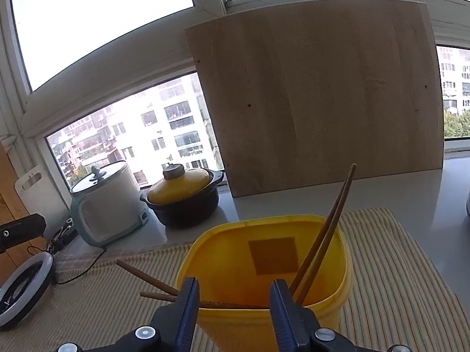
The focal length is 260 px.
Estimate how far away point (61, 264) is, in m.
0.57
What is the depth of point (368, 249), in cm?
36.6
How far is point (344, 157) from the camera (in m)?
0.54
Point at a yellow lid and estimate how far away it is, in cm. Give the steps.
Position in the image: (178, 183)
Edges: (149, 190), (207, 171)
Size in the image = sqrt((207 - 149)^2 + (190 - 171)^2) = 61 px
Actual size ≈ 13.9 cm
Distance = focal length * actual size / size in the image = 260 * 13.9 / 61 = 59.2 cm
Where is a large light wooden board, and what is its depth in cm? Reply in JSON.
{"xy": [314, 87], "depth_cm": 47.3}
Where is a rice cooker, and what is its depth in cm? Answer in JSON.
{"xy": [106, 208], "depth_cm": 55.8}
